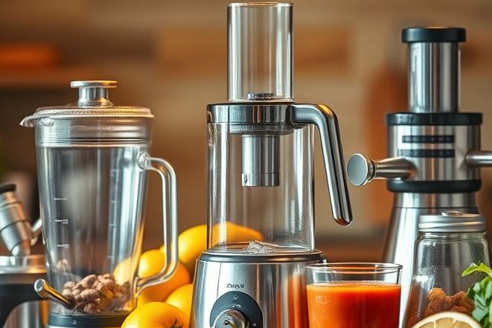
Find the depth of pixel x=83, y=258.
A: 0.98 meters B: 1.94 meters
B
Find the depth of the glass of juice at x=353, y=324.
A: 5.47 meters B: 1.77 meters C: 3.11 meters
B
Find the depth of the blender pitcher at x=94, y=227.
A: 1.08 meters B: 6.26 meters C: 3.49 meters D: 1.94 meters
D
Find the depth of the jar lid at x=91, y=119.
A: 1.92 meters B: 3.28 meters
A
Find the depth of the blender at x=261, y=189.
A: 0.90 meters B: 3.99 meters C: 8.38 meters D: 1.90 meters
D
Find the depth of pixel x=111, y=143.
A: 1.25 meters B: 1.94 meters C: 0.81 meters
B
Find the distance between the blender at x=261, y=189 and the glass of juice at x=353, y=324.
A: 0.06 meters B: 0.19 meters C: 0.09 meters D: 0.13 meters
B
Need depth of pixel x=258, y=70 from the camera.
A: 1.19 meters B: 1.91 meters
B
